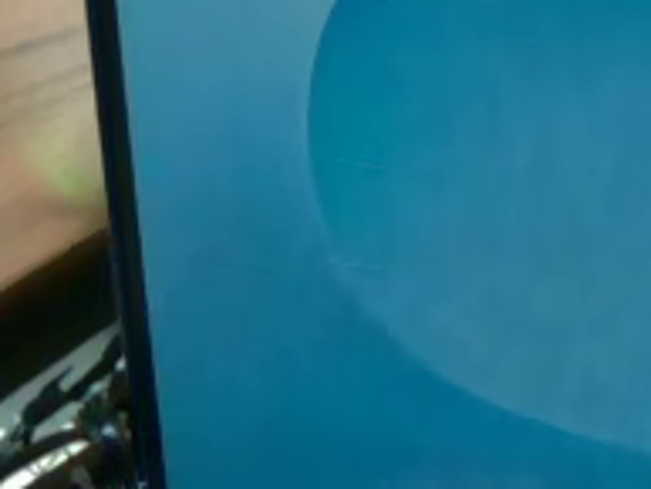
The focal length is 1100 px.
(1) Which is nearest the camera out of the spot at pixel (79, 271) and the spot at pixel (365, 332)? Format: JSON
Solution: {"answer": "spot at pixel (365, 332)"}
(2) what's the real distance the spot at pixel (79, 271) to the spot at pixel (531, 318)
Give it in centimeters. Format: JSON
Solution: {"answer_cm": 38.5}
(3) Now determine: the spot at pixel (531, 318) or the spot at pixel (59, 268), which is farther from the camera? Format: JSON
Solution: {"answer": "spot at pixel (59, 268)"}
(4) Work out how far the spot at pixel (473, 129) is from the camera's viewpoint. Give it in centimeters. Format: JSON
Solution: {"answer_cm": 8.0}
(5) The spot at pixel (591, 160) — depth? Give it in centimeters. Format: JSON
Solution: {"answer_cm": 7.9}
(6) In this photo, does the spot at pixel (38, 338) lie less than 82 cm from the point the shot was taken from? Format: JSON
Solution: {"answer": true}
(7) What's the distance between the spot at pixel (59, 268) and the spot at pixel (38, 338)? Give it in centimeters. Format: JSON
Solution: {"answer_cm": 2.6}
